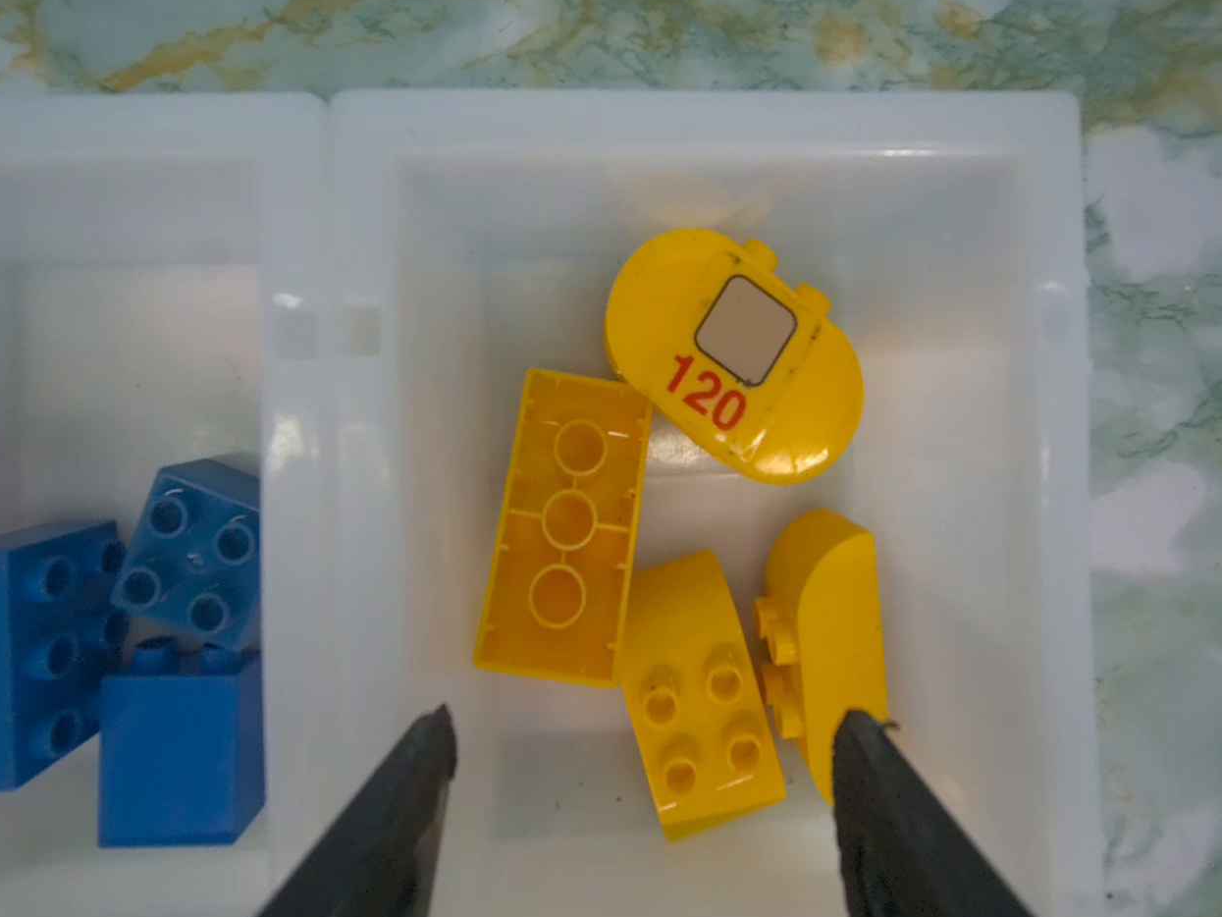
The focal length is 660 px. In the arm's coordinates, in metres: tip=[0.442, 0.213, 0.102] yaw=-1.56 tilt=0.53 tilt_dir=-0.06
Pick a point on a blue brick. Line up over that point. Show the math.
Blue brick: at (20, 624)
Where the gripper would land: (618, 630)
Gap right in the image ≈ -0.130 m
Gap up in the image ≈ 0.002 m
Image right, in the arm's axes = (cos(yaw), sin(yaw)) = (cos(-1.56), sin(-1.56)) = (0.011, -1.000)
Image up, in the arm's axes = (-sin(yaw), cos(yaw)) = (1.000, 0.011)
Move = gap right × image right + gap up × image up = -0.130 × (0.011, -1.000) + 0.002 × (1.000, 0.011) = (0.001, 0.130) m
New position = tip + move = (0.442, 0.213) + (0.001, 0.130) = (0.443, 0.343) m
Distance to move = √(0.001² + 0.130²) = 0.130 m
Already lined up (within 0.02 m)? 0.130 ≥ 0.02, so no
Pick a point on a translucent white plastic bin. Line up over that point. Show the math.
Translucent white plastic bin: at (890, 179)
Where the gripper would land: (618, 630)
Gap right in the image ≈ 0.046 m
Gap up in the image ≈ 0.083 m
Image right, in the arm's axes = (cos(yaw), sin(yaw)) = (cos(-1.56), sin(-1.56)) = (0.011, -1.000)
Image up, in the arm's axes = (-sin(yaw), cos(yaw)) = (1.000, 0.011)
Move = gap right × image right + gap up × image up = 0.046 × (0.011, -1.000) + 0.083 × (1.000, 0.011) = (0.084, -0.045) m
New position = tip + move = (0.442, 0.213) + (0.084, -0.045) = (0.526, 0.168) m
Distance to move = √(0.084² + (-0.045)²) = 0.095 m
Already lined up (within 0.02 m)? 0.095 ≥ 0.02, so no
